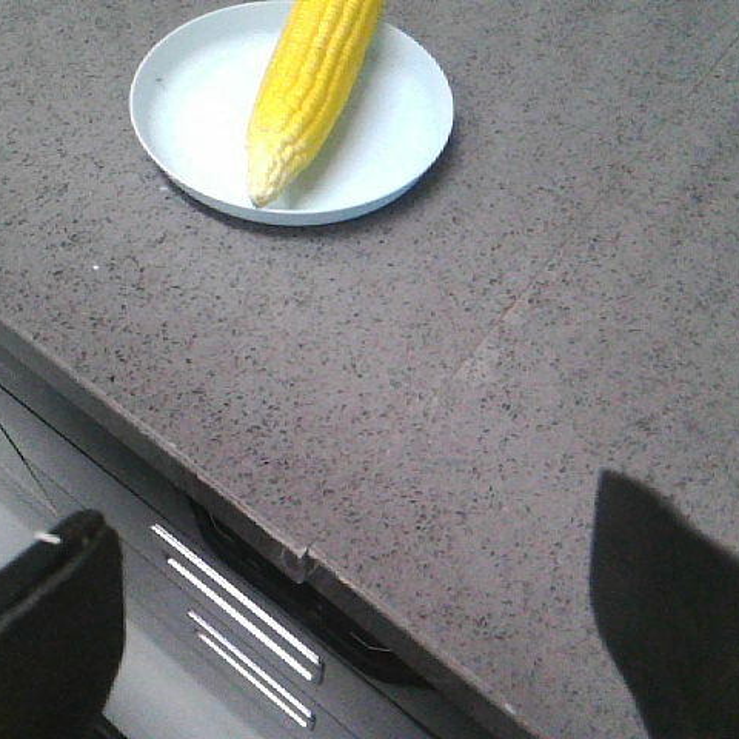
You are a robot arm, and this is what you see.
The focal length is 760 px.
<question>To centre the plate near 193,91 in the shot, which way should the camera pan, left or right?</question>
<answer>left</answer>
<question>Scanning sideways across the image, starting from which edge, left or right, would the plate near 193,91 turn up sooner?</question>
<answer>left</answer>
